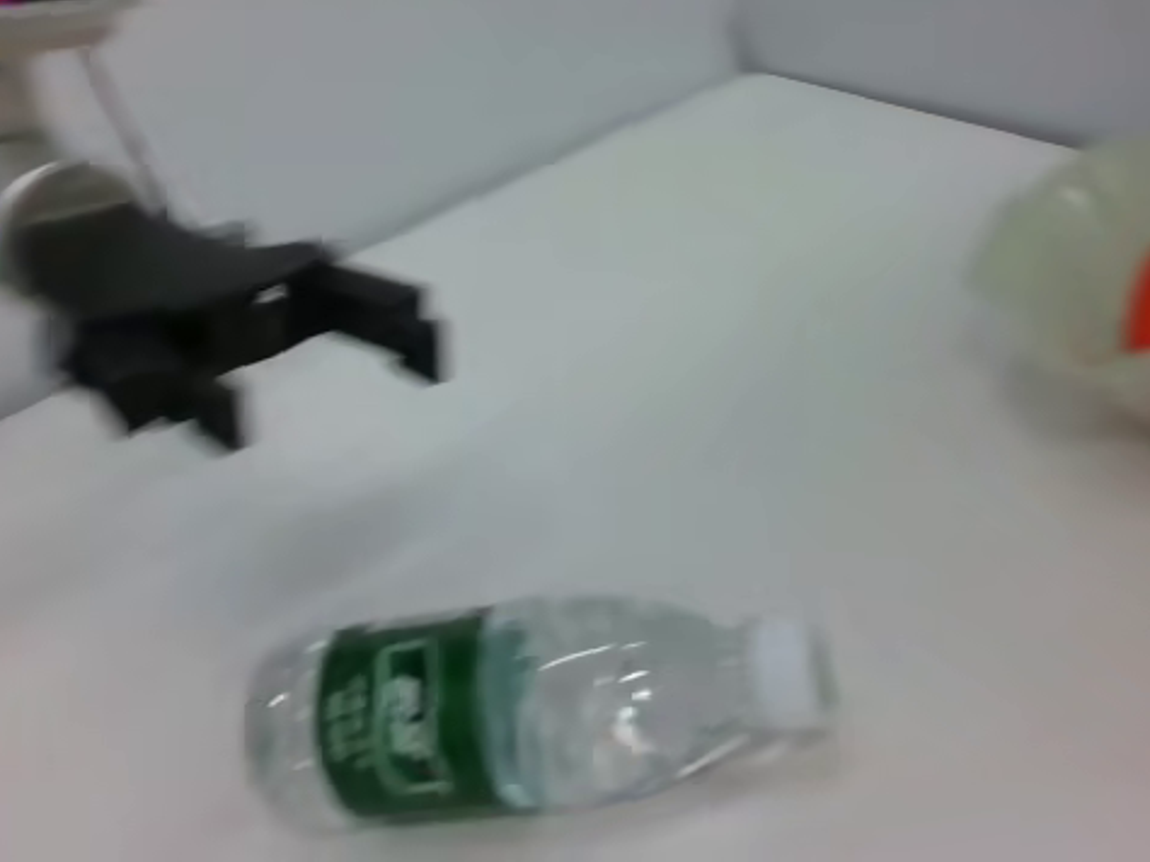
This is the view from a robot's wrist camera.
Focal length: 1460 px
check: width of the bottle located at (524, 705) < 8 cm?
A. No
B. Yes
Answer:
B
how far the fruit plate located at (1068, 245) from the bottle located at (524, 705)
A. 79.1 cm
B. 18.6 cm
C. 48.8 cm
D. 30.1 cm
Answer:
D
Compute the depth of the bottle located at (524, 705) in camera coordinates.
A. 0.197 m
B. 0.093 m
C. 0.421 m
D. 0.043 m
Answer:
C
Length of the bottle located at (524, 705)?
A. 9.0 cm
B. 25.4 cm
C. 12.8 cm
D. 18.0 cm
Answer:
D
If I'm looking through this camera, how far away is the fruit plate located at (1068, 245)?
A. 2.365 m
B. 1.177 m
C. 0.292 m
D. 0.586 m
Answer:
D
